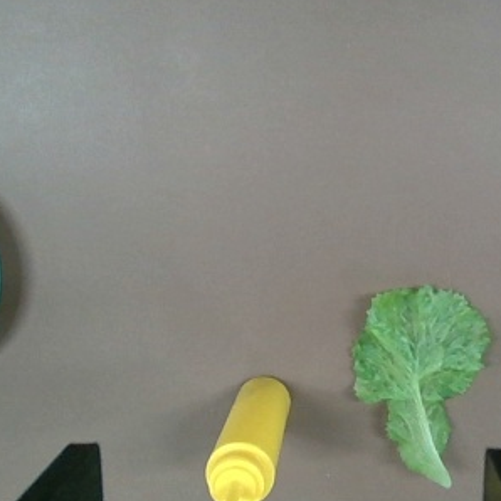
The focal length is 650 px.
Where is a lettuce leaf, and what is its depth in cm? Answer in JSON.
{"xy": [422, 345], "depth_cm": 55.1}
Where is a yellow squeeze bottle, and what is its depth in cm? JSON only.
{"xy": [242, 466], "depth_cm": 43.1}
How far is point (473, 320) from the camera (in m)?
0.55
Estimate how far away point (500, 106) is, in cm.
54.1
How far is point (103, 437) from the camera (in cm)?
58.7
